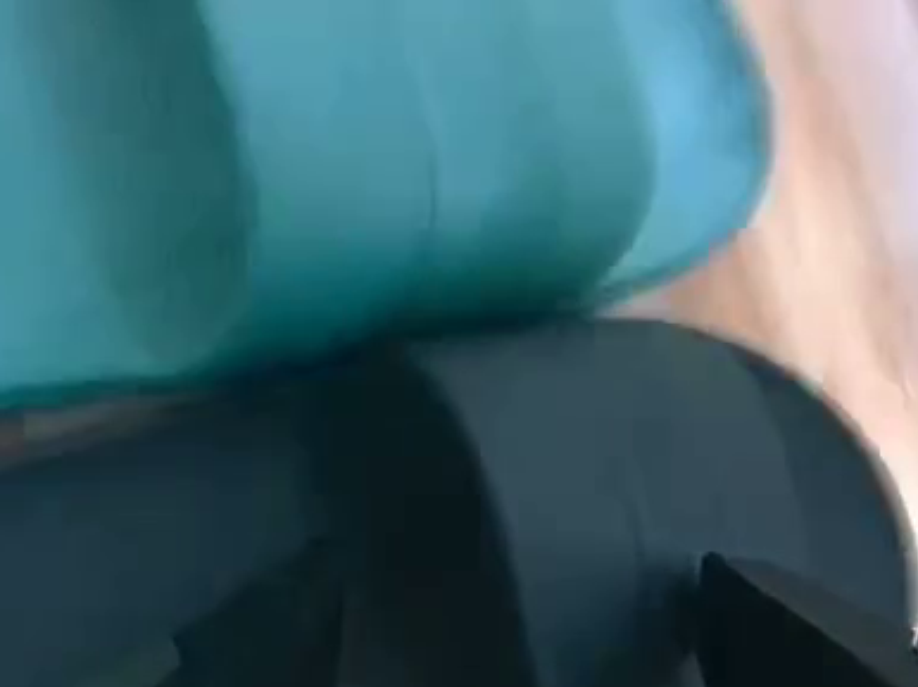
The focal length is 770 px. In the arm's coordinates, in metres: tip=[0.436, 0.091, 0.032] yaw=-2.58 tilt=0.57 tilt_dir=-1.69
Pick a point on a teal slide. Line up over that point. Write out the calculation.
Teal slide: pixel (158, 165)
Spot straight below the gripper: (515, 561)
Error right in the image ≈ -0.048 m
Error up in the image ≈ 0.056 m
Image right, in the arm's axes = (cos(yaw), sin(yaw)) = (cos(-2.58), sin(-2.58)) = (-0.846, -0.533)
Image up, in the arm's axes = (-sin(yaw), cos(yaw)) = (0.533, -0.846)
Move = error right × image right + error up × image up = -0.048 × (-0.846, -0.533) + 0.056 × (0.533, -0.846) = (0.070, -0.022) m
Goal = tip + move = (0.436, 0.091) + (0.070, -0.022) = (0.506, 0.069) m
Distance to move = √(0.070² + (-0.022)²) = 0.073 m
Already lined up (within 0.02 m)? 0.073 ≥ 0.02, so no
